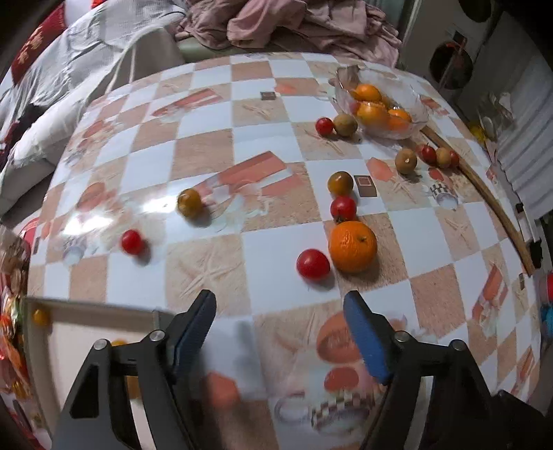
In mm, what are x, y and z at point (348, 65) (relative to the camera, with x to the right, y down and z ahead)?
(133, -326, 294)

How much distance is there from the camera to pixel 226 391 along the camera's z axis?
0.395 feet

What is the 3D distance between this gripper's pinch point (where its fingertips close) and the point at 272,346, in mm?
42

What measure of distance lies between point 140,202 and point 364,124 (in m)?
0.252

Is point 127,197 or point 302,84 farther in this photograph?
point 302,84

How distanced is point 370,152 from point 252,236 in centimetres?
15.9

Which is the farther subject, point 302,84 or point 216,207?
point 302,84

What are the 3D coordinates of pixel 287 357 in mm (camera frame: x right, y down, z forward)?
(6, 85, 133)

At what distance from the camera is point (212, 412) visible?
112 millimetres

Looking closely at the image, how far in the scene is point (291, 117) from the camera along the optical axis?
22.3 cm

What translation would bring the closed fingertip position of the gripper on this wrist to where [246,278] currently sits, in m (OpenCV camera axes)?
(-0.023, -0.004, 0.023)

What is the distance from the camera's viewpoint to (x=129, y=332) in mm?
128

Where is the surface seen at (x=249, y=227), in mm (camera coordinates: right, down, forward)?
(-23, -7, 169)

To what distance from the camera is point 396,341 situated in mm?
69

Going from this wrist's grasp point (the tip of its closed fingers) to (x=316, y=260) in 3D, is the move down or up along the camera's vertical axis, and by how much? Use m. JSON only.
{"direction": "up", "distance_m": 0.019}

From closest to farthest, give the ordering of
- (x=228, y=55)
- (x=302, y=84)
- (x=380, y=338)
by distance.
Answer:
(x=380, y=338) → (x=302, y=84) → (x=228, y=55)

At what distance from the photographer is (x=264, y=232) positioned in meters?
0.168

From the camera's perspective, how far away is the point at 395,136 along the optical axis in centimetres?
20.8

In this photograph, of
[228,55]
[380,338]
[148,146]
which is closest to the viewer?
[380,338]

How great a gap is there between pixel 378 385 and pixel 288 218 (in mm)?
155

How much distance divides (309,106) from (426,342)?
290 mm

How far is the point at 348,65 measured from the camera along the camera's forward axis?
0.961 ft

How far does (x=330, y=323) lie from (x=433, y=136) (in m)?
0.289

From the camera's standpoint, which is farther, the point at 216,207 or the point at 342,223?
the point at 216,207

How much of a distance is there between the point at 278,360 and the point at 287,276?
0.063 m

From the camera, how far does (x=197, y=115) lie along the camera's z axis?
0.732 ft

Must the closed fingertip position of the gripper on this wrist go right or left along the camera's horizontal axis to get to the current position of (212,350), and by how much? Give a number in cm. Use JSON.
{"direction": "left", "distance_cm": 4.7}
